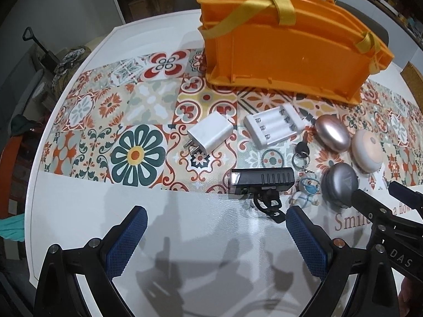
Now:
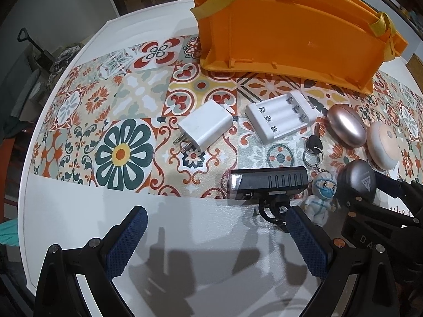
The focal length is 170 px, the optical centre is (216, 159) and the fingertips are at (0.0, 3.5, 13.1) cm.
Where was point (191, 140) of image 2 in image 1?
[199, 145]
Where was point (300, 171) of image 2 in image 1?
[287, 171]
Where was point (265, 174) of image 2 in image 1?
[259, 173]
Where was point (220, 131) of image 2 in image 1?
[223, 138]
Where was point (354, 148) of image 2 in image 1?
[340, 153]
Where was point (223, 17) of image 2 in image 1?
[227, 39]
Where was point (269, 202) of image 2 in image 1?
[262, 195]
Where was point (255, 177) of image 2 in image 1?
[250, 174]
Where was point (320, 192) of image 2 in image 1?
[305, 189]
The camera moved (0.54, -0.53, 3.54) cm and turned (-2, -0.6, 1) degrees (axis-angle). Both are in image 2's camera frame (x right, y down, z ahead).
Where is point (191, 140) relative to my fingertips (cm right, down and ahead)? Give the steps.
Match in image 1: (199, 145)
Lens distortion: small
Corrected for the turn = (199, 145) rotated by (2, 0.6, -1) degrees = (200, 139)
Disparity in x = 200 − 191 = 9 px, too small to triangulate
Depth by eye ≈ 16.5 cm
Right of the camera = (x − centre x) × depth ÷ focal length = (191 − 216) × 16.5 ÷ 170 = -2.4 cm
Down from the camera = (y − centre y) × depth ÷ focal length = (140 − 159) × 16.5 ÷ 170 = -1.8 cm
Offset = (right, down, depth) − fingertips = (-2.4, -1.8, 16.5) − (0.0, 3.5, 13.1) = (-2.4, -5.3, 3.4) cm
Is that point where the fingertips would close? no
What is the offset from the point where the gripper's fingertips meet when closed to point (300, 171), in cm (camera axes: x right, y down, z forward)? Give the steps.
Match in image 1: (287, 171)
Lens distortion: too large to triangulate
Depth by eye ≈ 13.7 cm
Right of the camera ≈ 7.4 cm
Down from the camera ≈ 1.0 cm
Offset = (right, down, depth) − fingertips = (7.4, 1.0, 13.7) − (0.0, 3.5, 13.1) = (7.4, -2.5, 0.6) cm
Is that point where the fingertips would close? no
